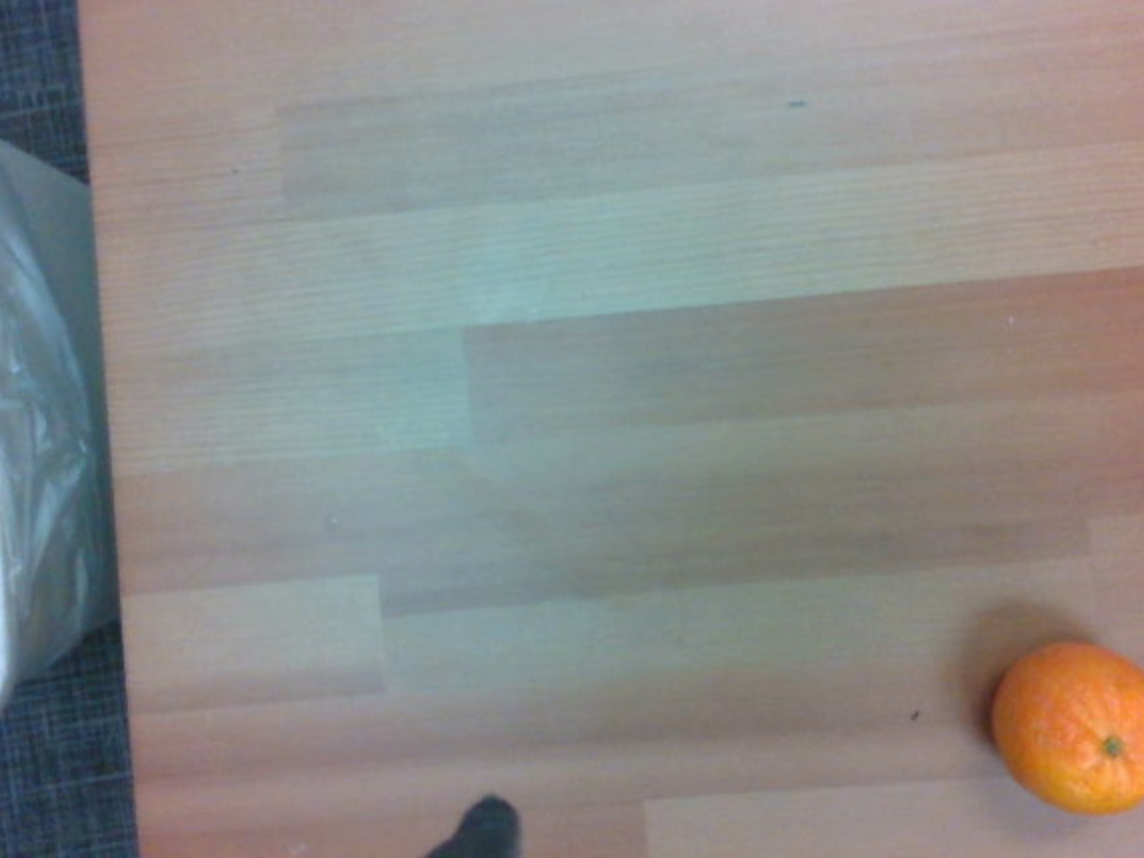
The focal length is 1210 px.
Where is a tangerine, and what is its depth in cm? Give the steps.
Location: (1081, 727)
Edges: (1046, 800), (1119, 655)
Span in the image = sqrt((1119 - 1046)^2 + (800 - 655)^2) = 162 px
Actual span: about 5.1 cm
Depth = focal length * actual span / span in the image = 1210 * 5.1 / 162 = 38.1 cm
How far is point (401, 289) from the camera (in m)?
0.420
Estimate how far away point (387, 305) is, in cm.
41.9
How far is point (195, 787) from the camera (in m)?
0.415
